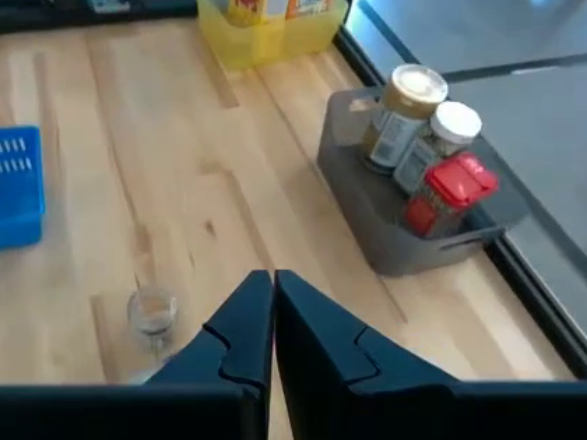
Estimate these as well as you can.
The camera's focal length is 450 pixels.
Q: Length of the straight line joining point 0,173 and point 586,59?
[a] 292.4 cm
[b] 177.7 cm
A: a
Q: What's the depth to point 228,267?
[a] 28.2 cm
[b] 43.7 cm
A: b
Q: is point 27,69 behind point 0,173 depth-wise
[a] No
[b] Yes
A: b
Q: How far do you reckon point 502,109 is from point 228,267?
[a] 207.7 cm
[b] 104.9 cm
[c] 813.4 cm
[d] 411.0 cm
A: a
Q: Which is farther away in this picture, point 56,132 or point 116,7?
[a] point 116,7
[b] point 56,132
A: a
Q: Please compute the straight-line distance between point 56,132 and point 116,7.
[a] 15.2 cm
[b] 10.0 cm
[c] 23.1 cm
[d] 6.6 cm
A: c
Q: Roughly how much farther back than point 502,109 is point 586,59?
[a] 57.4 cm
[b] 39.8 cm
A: b
